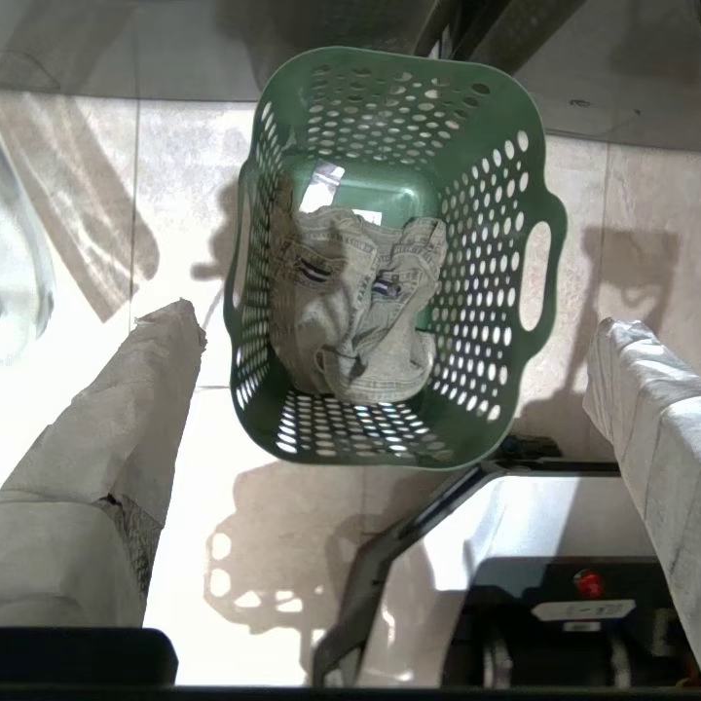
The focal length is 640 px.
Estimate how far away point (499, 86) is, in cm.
60.1
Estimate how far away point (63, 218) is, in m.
0.843
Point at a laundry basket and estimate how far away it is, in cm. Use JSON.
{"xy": [424, 123], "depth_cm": 71.5}
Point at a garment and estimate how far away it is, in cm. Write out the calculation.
Pixel: (355, 269)
Edges: (340, 398), (360, 217)
Size in the image = sqrt((360 - 340)^2 + (398 - 217)^2) = 182 px
Real size ≈ 24.2 cm
Distance = focal length * real size / size in the image = 640 * 24.2 / 182 = 85.1 cm
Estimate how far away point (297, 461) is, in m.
0.572
